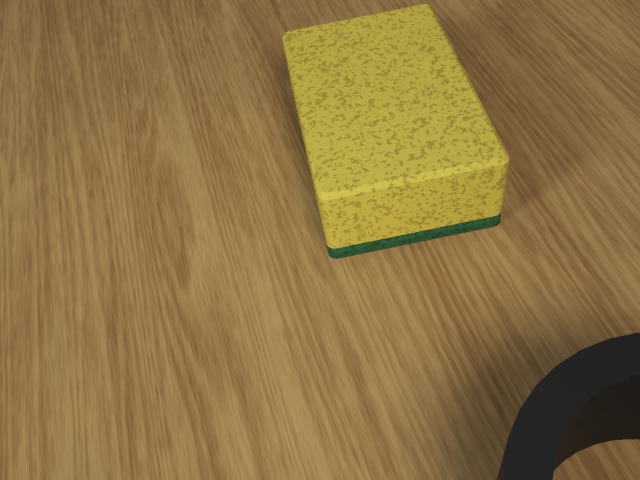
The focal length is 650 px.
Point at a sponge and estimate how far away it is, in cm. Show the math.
Position in the image: (393, 132)
Edge pixels: (304, 146), (484, 110)
Span in the image = √((484 - 304)² + (146 - 110)²) = 184 px
Physical span ≈ 7.4 cm
Distance from the camera = focal length · physical span / span in the image = 650 · 7.4 / 184 = 26.1 cm
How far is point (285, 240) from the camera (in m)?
0.28
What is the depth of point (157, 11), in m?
0.42
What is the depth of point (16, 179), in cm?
33.0
